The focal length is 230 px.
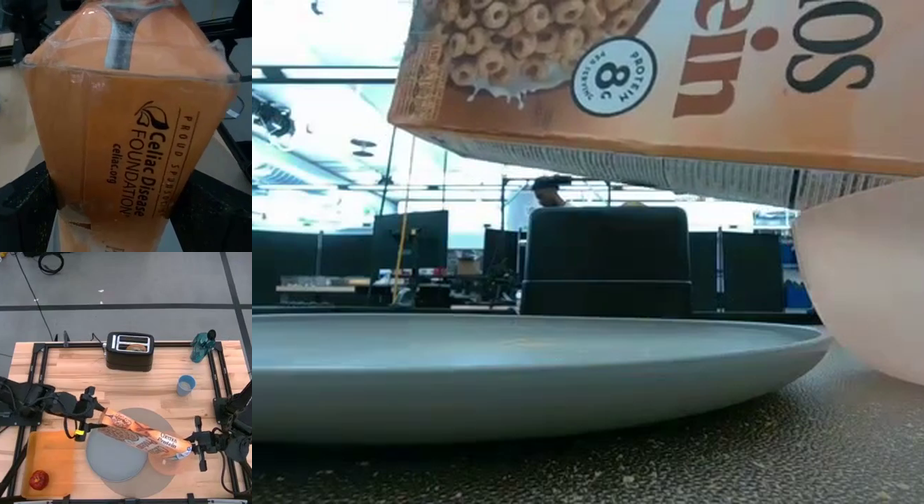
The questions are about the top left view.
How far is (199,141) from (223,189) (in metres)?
0.019

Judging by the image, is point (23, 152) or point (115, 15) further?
point (23, 152)

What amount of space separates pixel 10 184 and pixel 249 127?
1.859 metres

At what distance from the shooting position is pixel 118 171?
7.5cm

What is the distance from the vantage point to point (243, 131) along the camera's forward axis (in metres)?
1.681

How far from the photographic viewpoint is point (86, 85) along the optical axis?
0.061 meters

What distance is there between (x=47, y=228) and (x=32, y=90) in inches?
2.05

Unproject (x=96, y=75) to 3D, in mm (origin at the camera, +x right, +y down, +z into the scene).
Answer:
(-8, -13, 59)

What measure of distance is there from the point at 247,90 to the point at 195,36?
215.0 cm

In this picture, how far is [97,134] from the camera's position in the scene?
0.068 metres

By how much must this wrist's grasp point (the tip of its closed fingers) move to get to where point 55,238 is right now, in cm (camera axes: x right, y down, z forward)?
(-9.5, 14.1, 20.2)

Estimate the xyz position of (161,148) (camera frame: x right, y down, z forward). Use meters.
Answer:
(0.010, 0.007, 0.070)

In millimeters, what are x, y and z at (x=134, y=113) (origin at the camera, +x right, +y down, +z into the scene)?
(2, -4, 64)

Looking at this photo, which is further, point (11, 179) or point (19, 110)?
point (19, 110)

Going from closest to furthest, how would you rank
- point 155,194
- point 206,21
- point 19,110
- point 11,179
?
point 155,194
point 11,179
point 19,110
point 206,21

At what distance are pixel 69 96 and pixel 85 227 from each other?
0.059 metres

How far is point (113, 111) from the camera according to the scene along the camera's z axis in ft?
0.211

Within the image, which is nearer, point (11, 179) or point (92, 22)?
point (92, 22)

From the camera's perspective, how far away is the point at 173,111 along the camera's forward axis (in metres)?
0.064

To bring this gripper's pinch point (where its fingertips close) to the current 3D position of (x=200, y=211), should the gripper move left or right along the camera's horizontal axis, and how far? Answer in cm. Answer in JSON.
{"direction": "right", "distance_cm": 3.0}

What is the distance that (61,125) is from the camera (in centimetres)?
6.8

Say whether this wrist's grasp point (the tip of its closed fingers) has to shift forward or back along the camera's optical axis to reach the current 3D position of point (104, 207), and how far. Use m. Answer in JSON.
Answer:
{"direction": "back", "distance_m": 0.024}

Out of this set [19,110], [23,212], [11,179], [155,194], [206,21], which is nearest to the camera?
[23,212]

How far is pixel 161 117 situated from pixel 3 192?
52 millimetres

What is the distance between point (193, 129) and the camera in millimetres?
67

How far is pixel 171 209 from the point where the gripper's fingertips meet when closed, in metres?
0.033

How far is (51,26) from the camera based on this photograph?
0.569 metres
